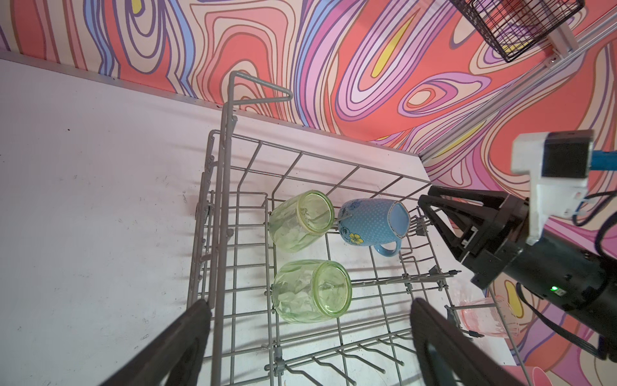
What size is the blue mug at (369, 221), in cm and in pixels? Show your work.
Physical span ≈ 11.7 cm
Opposite edges: (339, 210), (406, 234)
Span in the image = √((406 − 339)² + (234 − 210)²) = 71 px
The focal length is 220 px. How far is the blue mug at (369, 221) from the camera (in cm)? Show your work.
Depth = focal length × physical span ÷ span in the image = 220 × 11.7 ÷ 71 = 36.3 cm
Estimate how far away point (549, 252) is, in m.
0.199
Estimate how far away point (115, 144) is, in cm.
35.1
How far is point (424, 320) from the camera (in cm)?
8.4
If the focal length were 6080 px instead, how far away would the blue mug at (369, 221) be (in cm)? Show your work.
Depth = focal length × physical span ÷ span in the image = 6080 × 11.7 ÷ 71 = 1001.9 cm
